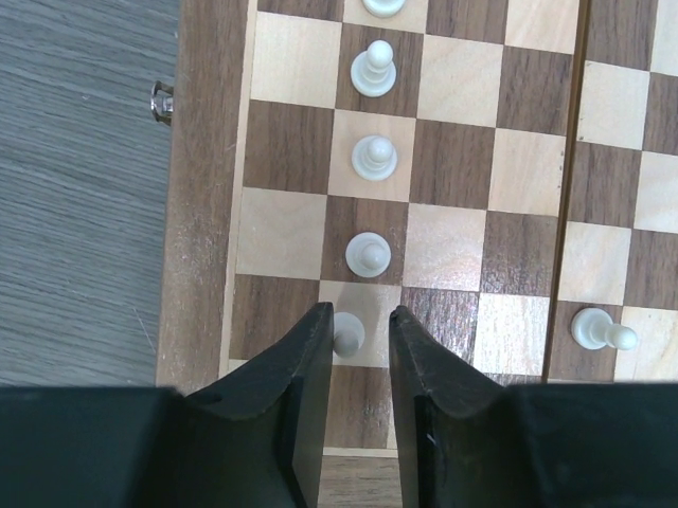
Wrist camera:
farther from lens, the spot at pixel (547, 302) or the spot at pixel (280, 436) ... The spot at pixel (547, 302)
the spot at pixel (280, 436) to the spot at pixel (608, 67) dist ... 181 millimeters
lens-to-spot at pixel (277, 75) distance ... 162 millimeters
distance from the spot at pixel (547, 302) to the spot at pixel (500, 258) ... 25 millimeters
the spot at pixel (96, 24) distance from the spot at pixel (277, 75) ... 79 millimeters
the spot at pixel (500, 258) camera distance ... 169 millimeters
distance from camera to the spot at pixel (608, 67) ... 169 millimeters
